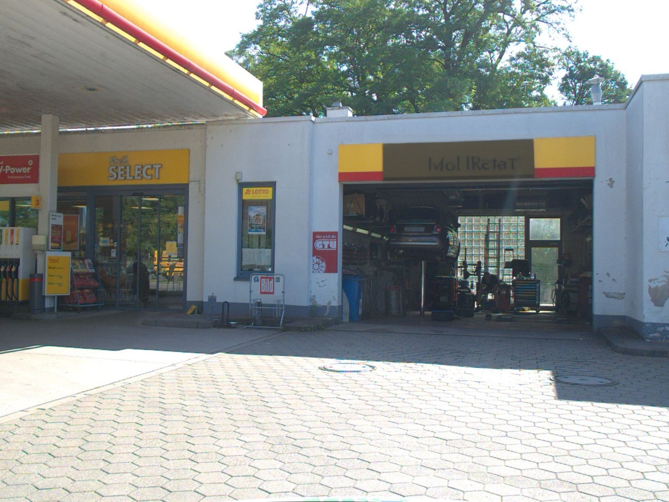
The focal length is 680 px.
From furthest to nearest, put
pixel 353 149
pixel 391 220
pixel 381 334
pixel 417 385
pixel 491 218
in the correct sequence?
pixel 491 218, pixel 391 220, pixel 353 149, pixel 381 334, pixel 417 385

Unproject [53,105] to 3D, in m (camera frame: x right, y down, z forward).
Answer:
(-6.28, -3.11, 14.95)

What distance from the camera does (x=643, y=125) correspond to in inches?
481

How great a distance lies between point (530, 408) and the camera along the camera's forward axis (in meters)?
6.93

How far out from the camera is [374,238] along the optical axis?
20564 mm

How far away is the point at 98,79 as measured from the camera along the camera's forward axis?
12932mm

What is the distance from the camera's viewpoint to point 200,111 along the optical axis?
50.9 ft

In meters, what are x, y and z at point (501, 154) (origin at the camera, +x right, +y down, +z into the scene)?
(3.57, -1.96, 14.49)

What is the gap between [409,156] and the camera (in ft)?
49.2

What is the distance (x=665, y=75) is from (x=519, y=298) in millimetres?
10266

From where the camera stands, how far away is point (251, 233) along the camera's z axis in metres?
15.7

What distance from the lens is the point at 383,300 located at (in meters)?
20.8

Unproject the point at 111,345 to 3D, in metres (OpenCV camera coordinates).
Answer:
(-3.76, 1.53, 11.33)

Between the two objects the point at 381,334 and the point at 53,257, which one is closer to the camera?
the point at 381,334

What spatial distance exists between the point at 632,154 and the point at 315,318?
289 inches

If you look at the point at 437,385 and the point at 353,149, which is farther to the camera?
the point at 353,149

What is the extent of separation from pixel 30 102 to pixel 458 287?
13682 millimetres

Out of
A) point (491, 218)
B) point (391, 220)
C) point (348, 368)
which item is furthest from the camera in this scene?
point (491, 218)

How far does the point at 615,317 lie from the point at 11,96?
1326 cm

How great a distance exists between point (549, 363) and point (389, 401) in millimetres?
3737

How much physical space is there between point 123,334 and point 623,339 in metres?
9.20

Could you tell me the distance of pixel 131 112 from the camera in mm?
15598

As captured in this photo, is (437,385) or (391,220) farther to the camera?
(391,220)
